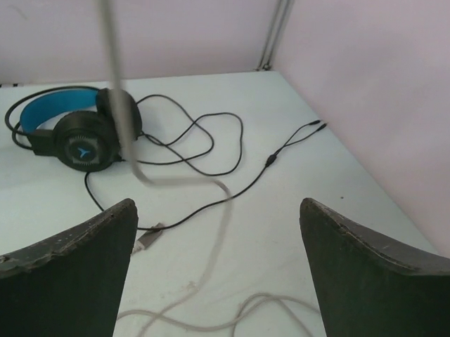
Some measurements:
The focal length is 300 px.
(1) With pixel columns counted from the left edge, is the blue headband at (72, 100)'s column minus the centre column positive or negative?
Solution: negative
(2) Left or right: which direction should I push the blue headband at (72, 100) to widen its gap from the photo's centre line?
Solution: left
